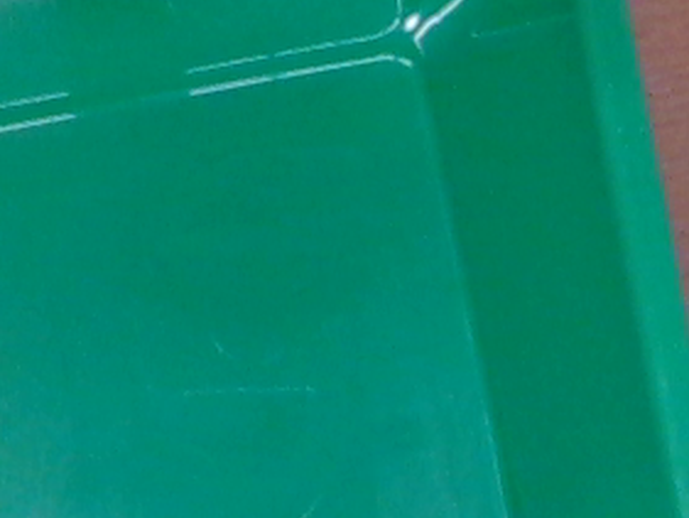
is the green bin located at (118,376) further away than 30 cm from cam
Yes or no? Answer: Yes.
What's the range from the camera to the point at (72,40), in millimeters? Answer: Depth: 388 mm.
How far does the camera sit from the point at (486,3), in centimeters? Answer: The depth is 37.9 cm.
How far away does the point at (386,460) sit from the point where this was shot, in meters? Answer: Approximately 0.458 m.
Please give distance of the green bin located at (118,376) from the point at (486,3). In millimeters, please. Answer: Close to 160 mm.
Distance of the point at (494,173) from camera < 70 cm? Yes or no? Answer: Yes.
